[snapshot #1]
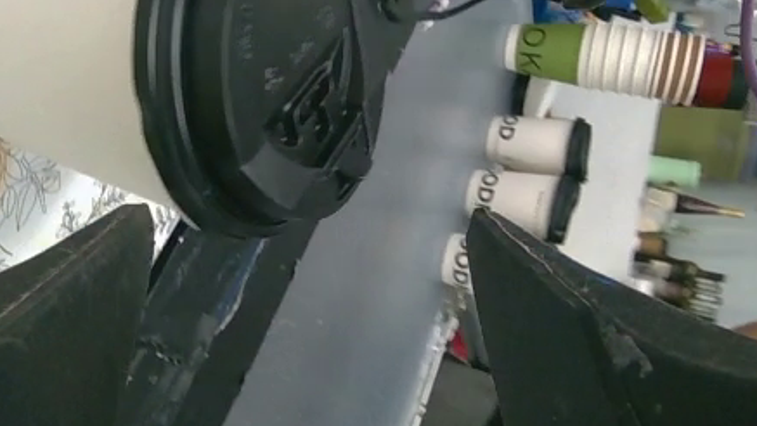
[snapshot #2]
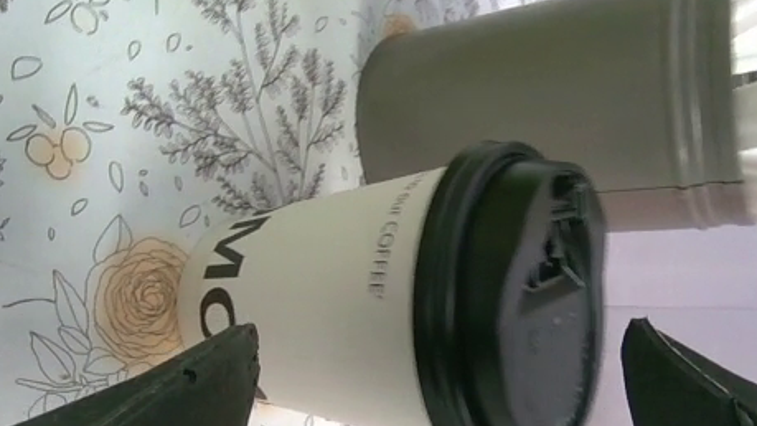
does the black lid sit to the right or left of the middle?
right

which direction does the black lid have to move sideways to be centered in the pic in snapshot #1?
right

